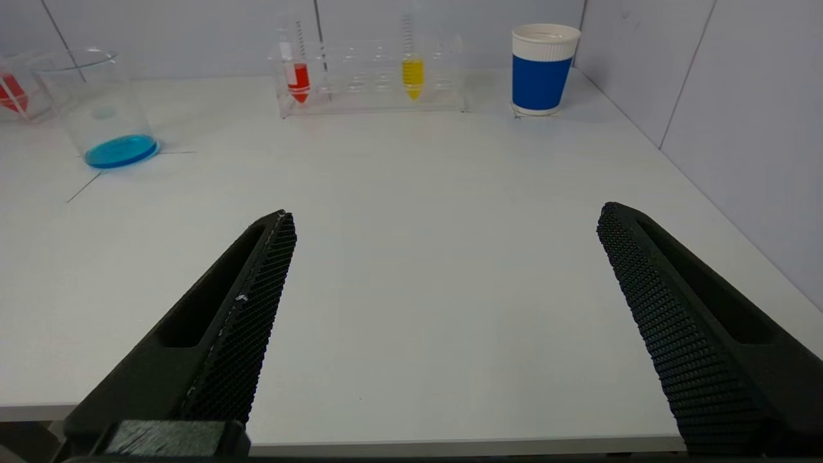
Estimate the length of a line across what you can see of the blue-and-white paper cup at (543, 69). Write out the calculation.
True size ≈ 6.4 cm
Endpoints: (512, 69), (569, 69)
Size in pixels = 569 - 512 = 57 px
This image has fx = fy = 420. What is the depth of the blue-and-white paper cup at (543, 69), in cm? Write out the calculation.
Distance from the camera = focal length × true size / size in pixels = 420 × 6.4 / 57 = 47.2 cm
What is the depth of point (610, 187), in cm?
39.2
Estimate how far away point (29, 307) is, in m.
0.293
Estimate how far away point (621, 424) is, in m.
0.217
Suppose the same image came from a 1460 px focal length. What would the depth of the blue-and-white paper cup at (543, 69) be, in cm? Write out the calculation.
Distance from the camera = focal length × true size / size in pixels = 1460 × 6.4 / 57 = 163.9 cm
